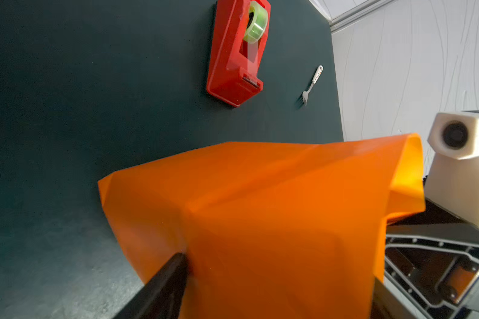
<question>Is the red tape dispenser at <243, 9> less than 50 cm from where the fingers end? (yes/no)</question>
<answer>yes</answer>
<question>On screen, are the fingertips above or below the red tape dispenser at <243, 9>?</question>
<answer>below</answer>
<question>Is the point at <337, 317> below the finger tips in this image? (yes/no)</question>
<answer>yes</answer>
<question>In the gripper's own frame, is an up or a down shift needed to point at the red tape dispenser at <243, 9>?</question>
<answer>up</answer>
